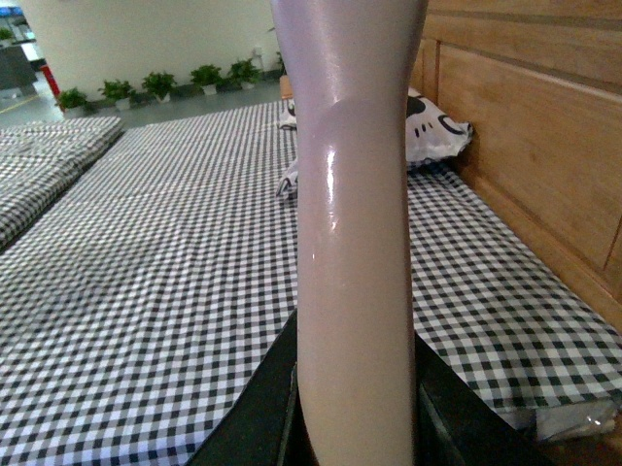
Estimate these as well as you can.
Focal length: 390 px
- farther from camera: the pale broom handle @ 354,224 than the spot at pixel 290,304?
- no
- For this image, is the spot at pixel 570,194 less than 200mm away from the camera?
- no
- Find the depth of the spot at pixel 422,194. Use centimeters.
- 78.9cm
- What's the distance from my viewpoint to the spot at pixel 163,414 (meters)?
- 0.064m
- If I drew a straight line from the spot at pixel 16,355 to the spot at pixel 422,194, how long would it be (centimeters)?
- 75.3cm
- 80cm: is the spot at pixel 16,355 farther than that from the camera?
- no
